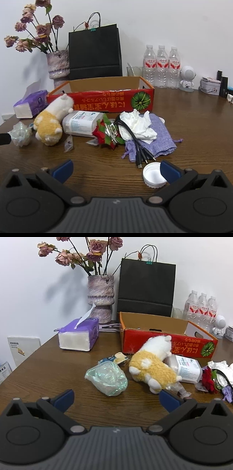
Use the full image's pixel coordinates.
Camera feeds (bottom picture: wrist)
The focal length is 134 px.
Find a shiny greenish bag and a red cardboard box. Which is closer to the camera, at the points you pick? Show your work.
Shiny greenish bag: pixel (107, 378), depth ≈ 23.2 cm
Red cardboard box: pixel (184, 349), depth ≈ 37.2 cm
Comparison: 23.2 < 37.2
Answer: shiny greenish bag
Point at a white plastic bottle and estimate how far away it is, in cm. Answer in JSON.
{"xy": [188, 370], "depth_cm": 26.1}
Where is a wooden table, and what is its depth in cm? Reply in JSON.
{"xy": [46, 373], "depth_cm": 29.9}
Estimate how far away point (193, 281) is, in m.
0.56
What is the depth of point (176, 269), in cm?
54.9
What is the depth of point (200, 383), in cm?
26.6
